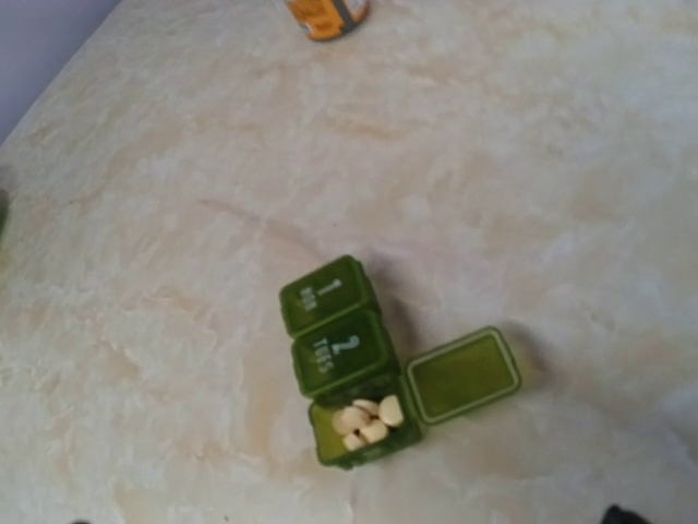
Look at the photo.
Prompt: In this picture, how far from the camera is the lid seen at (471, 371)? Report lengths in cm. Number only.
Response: 20.5

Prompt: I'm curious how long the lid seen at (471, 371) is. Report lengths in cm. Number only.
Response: 4.0

